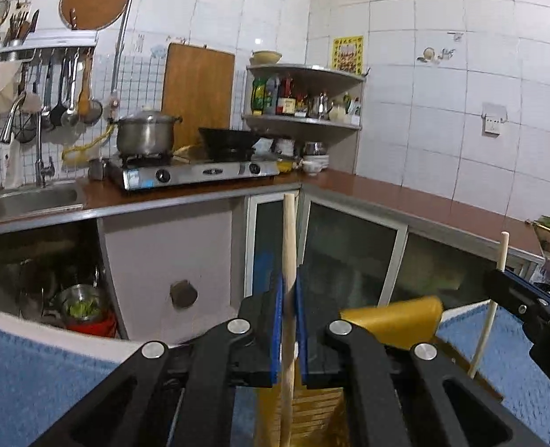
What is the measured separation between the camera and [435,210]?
1.024 meters

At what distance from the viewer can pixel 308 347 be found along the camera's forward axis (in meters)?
0.076

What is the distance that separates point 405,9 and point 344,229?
1434mm

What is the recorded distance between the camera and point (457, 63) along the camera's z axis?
41.99 inches

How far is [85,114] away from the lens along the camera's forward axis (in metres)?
0.945

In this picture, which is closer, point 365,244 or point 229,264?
point 365,244

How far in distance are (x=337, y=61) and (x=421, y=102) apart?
68.3 cm

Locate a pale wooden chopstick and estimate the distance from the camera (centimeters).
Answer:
(288, 275), 11.3 centimeters

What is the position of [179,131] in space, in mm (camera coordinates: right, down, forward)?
(-518, -484, 1355)

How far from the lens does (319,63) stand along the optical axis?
68.38 inches

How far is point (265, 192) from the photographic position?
1166mm

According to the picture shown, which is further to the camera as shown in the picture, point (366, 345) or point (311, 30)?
point (311, 30)

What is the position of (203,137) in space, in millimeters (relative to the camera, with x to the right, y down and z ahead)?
(-333, -395, 1199)

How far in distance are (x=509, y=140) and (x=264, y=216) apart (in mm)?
1317

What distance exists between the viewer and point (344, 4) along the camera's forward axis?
1452 mm

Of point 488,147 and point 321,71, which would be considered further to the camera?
point 321,71

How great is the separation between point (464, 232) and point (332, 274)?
67.6 centimetres

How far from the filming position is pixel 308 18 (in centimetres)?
169.9
